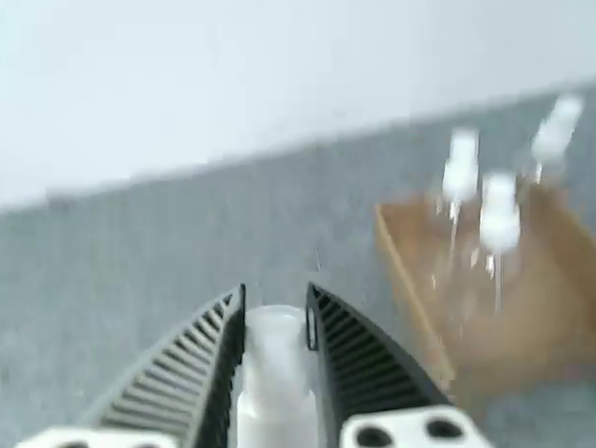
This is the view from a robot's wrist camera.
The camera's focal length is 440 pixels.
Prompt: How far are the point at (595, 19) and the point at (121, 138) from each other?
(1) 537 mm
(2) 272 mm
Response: (1)

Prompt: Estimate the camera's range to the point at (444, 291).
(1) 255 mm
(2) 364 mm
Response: (2)

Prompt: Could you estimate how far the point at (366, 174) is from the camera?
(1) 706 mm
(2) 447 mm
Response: (2)

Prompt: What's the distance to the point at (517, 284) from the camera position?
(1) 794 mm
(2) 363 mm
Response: (2)

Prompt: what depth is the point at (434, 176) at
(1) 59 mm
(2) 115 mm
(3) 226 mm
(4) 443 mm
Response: (4)

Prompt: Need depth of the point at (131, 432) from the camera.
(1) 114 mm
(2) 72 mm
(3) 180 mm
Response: (2)

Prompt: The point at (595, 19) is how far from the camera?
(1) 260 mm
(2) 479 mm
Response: (2)

